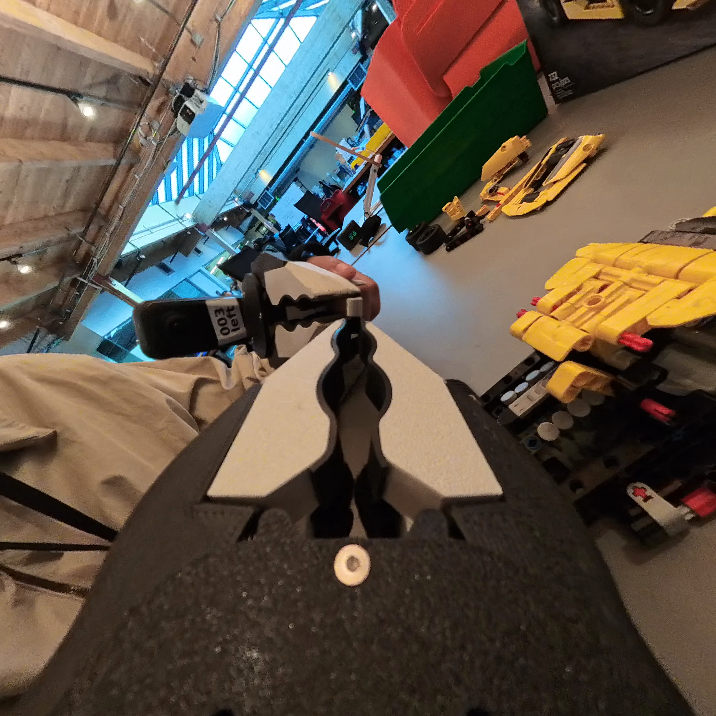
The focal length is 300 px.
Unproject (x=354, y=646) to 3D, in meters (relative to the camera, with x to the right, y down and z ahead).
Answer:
(0.000, 0.040, 0.041)

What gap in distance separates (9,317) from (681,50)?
6900 millimetres

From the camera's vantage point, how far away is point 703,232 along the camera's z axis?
0.14 meters

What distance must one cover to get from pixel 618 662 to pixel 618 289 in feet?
0.41

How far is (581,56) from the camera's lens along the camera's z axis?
378 mm

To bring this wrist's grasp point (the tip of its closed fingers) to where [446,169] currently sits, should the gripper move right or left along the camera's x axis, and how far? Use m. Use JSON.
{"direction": "right", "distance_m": 0.150}

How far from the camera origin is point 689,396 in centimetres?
11.5

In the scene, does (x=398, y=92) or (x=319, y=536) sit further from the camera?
(x=398, y=92)

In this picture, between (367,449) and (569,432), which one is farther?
(367,449)

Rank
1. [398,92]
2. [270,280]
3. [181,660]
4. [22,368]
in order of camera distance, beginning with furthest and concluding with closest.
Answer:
[398,92] > [22,368] > [270,280] > [181,660]

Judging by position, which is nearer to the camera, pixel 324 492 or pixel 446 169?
pixel 324 492

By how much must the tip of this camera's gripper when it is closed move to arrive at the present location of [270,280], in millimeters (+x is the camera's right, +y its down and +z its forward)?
(-62, -41, 66)

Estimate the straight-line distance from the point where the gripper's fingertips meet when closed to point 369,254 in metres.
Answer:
0.67

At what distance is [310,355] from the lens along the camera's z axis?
109mm

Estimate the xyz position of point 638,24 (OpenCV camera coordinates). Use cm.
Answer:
(28.8, -34.3, 30.9)

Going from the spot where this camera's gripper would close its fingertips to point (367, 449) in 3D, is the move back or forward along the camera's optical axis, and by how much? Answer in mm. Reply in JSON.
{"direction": "forward", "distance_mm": 133}

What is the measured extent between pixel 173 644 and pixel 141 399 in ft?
1.34

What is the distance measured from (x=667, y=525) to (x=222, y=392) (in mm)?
462

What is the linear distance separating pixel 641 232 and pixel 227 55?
5.86 m

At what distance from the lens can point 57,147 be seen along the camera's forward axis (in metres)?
3.37

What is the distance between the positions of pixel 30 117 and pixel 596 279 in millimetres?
5066

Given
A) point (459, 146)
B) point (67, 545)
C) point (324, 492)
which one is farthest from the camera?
point (459, 146)

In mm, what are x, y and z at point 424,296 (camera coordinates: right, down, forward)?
(88, -81, 397)

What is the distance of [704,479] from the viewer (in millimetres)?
112

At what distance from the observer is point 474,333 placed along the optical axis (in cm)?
27.7

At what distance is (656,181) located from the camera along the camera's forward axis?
0.23 meters

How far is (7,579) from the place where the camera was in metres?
0.25
